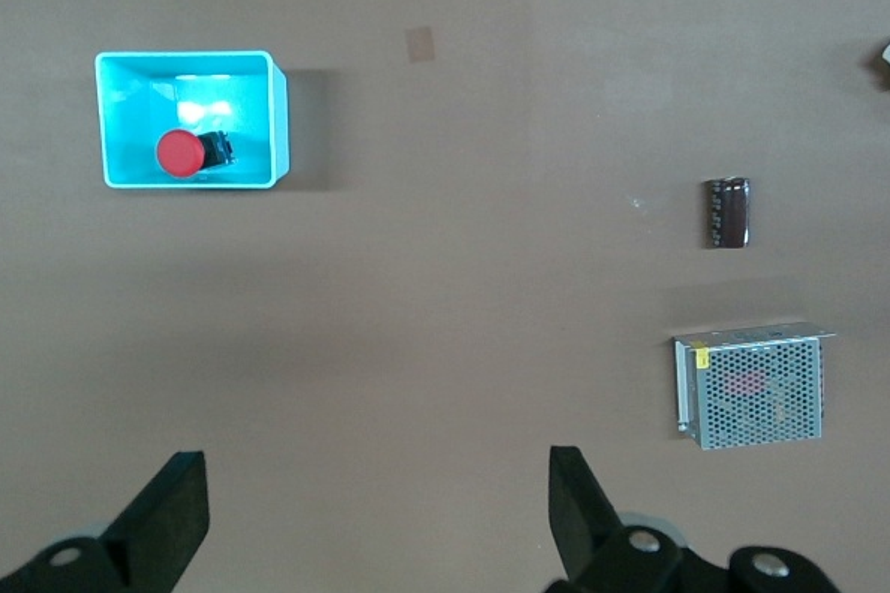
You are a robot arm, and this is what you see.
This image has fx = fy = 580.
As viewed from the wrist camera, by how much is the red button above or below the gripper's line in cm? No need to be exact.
A correction of 11 centimeters up.

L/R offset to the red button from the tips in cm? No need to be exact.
I'd say 18 centimeters to the left.

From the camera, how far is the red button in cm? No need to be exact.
That's 46 centimeters.

